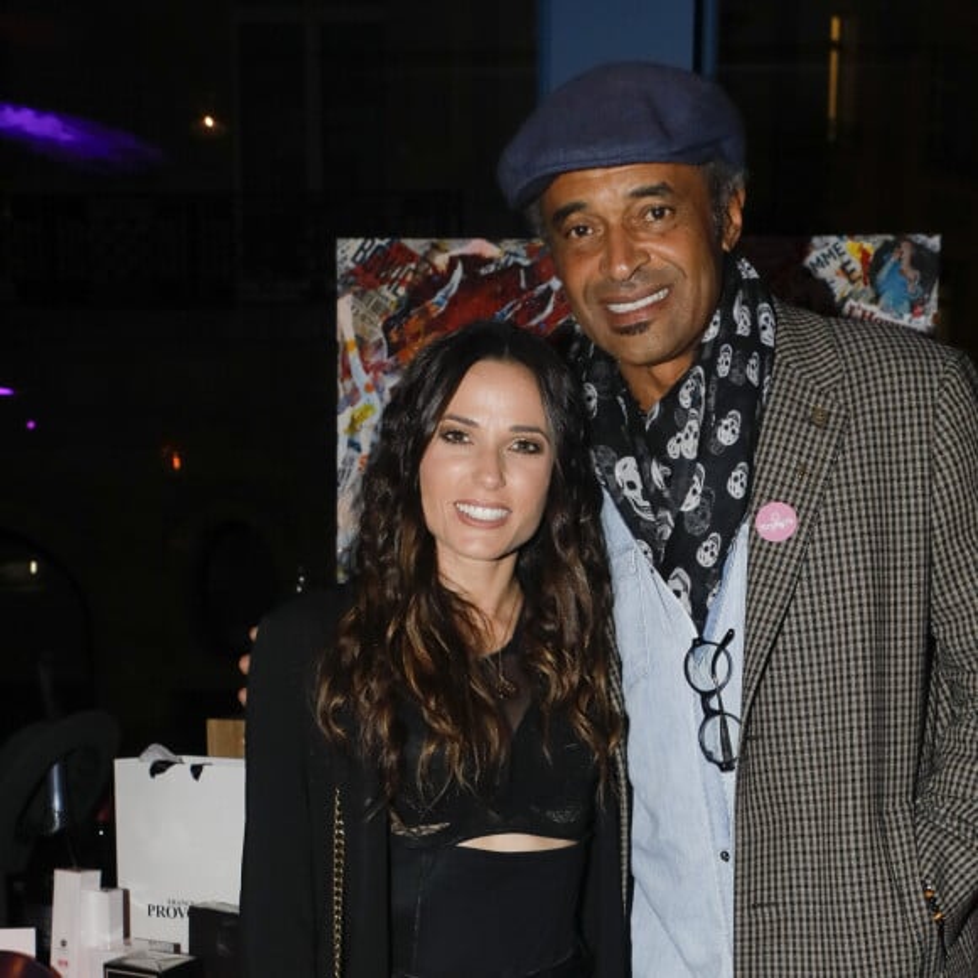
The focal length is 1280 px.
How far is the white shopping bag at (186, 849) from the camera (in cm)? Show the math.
Edges: (184, 756), (184, 952)
Real span ≈ 37.0 cm
Span in pixels = 952 − 756 = 196 px
Distance = focal length × real span / span in pixels = 1280 × 37.0 / 196 = 241.6 cm
